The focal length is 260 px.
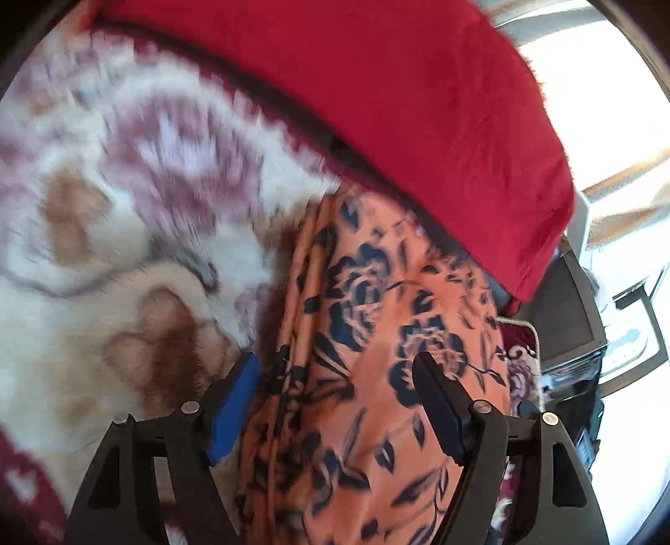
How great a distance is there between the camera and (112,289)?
85 millimetres

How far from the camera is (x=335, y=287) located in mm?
130

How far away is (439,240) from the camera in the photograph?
1.484ft

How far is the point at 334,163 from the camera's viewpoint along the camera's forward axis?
31.6 centimetres

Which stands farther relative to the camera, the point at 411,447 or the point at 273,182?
the point at 273,182

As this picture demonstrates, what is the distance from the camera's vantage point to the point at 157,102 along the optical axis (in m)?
0.12

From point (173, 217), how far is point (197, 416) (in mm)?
109

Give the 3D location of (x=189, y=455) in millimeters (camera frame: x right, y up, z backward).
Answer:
(-38, -44, -50)

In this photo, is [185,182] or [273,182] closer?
[185,182]

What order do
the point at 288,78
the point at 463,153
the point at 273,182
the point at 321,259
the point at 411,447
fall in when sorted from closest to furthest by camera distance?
1. the point at 411,447
2. the point at 321,259
3. the point at 273,182
4. the point at 288,78
5. the point at 463,153

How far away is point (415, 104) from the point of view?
1.041 feet

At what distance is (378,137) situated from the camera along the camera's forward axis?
33.7cm

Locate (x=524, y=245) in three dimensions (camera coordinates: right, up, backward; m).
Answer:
(0.487, 0.105, -0.523)

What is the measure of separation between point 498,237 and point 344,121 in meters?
0.41

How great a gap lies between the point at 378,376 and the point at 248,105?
283mm

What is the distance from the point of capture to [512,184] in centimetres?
43.2

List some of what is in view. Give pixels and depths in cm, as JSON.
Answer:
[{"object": "red cushion", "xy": [377, 105], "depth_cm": 30.7}]

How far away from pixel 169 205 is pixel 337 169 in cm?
23.5
